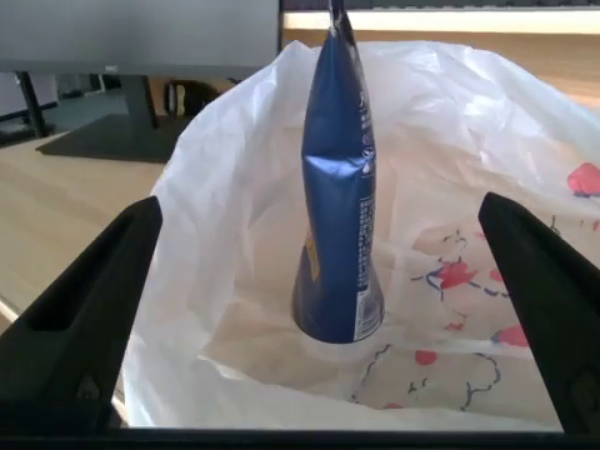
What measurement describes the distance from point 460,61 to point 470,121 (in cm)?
4.1

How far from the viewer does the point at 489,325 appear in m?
0.27

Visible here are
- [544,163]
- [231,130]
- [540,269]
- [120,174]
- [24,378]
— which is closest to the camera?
[24,378]

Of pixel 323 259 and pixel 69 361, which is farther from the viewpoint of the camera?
pixel 323 259

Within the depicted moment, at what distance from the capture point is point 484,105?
11.12 inches

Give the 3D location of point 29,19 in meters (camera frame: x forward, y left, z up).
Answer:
(0.627, 0.423, 0.322)

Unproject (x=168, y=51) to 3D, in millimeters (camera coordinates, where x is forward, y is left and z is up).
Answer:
(563, 183, 240)

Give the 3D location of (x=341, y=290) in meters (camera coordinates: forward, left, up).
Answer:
(0.201, -0.020, -0.032)

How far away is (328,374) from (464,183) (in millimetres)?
177

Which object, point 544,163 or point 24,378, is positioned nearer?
point 24,378

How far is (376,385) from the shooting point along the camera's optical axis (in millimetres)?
241

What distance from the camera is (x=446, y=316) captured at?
279 mm

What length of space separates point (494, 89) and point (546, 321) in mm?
234

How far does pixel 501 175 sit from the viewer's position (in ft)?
0.96

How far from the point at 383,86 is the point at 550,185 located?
13.9 cm

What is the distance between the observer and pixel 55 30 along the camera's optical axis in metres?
0.62

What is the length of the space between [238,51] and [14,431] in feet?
1.77

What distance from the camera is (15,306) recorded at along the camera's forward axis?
31.0 centimetres

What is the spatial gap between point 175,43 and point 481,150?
0.45 m

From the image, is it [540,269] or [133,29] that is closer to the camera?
[540,269]

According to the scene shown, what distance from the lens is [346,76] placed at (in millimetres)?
150

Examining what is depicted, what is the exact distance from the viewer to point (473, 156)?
0.964ft

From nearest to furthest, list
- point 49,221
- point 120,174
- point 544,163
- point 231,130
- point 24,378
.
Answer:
point 24,378 < point 231,130 < point 544,163 < point 49,221 < point 120,174
